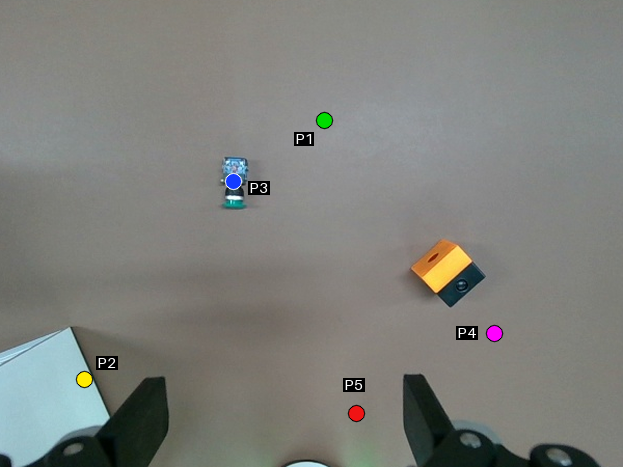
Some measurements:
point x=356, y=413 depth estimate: 70 cm.
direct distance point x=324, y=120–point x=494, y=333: 46 cm.
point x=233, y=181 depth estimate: 63 cm.
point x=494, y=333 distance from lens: 68 cm.
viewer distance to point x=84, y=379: 67 cm.
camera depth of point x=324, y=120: 64 cm.
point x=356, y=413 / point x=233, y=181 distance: 45 cm.
